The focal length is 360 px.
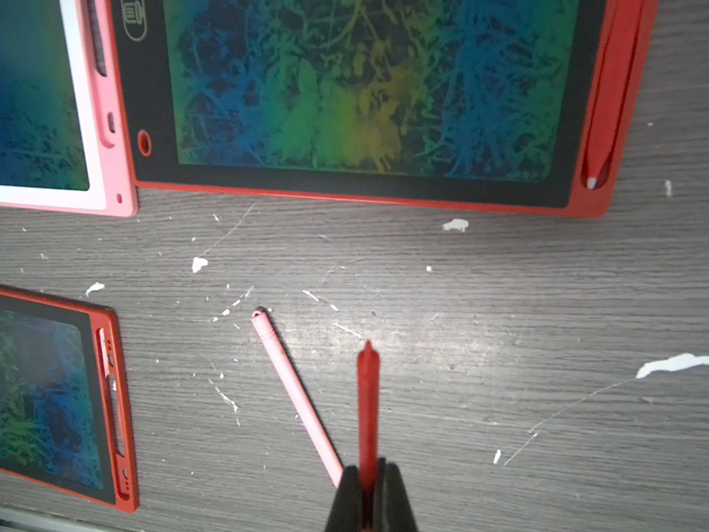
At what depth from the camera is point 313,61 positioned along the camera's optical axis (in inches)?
6.06

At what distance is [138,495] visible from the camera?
0.261 metres

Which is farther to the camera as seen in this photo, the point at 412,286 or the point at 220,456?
the point at 220,456

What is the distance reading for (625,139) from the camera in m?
0.129

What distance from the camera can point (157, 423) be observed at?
0.783 ft

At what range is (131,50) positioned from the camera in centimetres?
17.8

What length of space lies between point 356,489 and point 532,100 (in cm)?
13.7

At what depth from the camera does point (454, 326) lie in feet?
0.545

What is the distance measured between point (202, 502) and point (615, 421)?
25.5 cm

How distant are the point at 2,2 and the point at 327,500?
30.0 centimetres

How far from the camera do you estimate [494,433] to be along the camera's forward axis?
173mm

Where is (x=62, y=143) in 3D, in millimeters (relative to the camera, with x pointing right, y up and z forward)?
(-153, 60, 202)

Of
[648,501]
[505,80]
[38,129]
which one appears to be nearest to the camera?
[505,80]

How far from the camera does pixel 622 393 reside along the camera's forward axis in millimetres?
151

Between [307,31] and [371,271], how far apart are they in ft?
0.325

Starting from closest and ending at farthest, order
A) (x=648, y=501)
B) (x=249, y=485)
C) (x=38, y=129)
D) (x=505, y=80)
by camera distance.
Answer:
(x=505, y=80) < (x=648, y=501) < (x=38, y=129) < (x=249, y=485)

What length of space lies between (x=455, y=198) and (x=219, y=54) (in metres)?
0.120

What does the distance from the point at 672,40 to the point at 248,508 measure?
1.018ft

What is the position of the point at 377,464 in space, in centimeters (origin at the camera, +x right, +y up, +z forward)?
(0.6, -4.7, 9.0)

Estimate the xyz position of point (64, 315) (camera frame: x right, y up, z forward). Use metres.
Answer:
(-0.177, -0.029, 0.232)

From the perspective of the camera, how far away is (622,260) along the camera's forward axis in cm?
13.9

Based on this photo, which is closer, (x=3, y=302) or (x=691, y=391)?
(x=691, y=391)

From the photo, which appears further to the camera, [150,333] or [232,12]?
[150,333]
